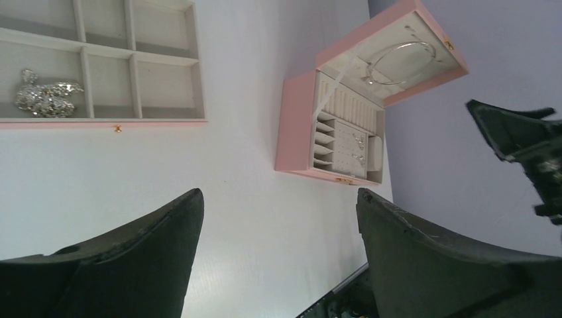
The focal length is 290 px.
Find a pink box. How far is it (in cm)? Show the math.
Location: (395, 59)
Edges: (284, 171), (448, 38)
Size in pixels = sqrt((448 - 284)**2 + (171 - 38)**2) = 211 px
Physical size ~ 33.0 cm
Depth = focal length * physical size / size in pixels = 290 * 33.0 / 211 = 45.4 cm
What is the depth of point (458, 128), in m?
0.71
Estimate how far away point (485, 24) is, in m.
0.64
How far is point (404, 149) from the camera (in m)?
0.82
